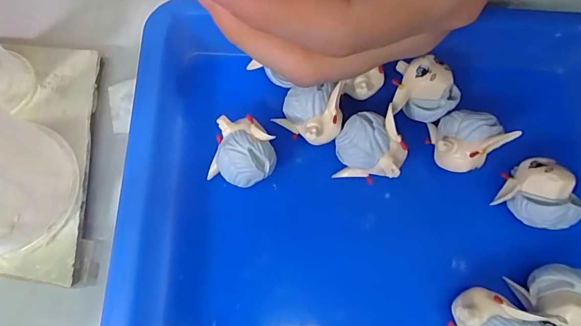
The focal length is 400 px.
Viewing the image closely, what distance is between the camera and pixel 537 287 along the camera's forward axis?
0.166m

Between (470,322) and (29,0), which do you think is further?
(29,0)

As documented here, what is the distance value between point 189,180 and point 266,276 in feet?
0.169

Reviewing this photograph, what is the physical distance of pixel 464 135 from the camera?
171 millimetres

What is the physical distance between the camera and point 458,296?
0.534 feet

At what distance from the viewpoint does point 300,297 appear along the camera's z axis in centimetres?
16.4

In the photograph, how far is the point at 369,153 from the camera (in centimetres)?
16.5

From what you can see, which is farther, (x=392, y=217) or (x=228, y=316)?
(x=392, y=217)

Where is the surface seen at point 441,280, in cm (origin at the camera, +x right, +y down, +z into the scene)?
(6.0, 4.8, 17.3)

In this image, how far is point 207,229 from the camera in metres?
0.166

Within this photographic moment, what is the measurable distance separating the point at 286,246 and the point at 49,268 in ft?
0.309

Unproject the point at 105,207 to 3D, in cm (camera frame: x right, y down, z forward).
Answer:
(-8.1, 2.0, 16.6)

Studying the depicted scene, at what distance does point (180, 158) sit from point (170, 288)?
0.055m

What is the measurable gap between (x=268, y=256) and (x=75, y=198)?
83 millimetres

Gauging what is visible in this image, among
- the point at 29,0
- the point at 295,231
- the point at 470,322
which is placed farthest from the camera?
the point at 29,0

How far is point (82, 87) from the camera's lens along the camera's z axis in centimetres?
17.2

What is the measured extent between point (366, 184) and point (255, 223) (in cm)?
5.0

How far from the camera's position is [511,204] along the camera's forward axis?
17.7 centimetres

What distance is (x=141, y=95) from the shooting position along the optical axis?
0.509ft

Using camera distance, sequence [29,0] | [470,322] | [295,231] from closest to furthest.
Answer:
[470,322], [295,231], [29,0]

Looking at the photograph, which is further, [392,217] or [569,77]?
[569,77]

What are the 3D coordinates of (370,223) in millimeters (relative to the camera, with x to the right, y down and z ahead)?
(33, 26, 177)

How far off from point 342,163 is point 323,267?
0.148 ft
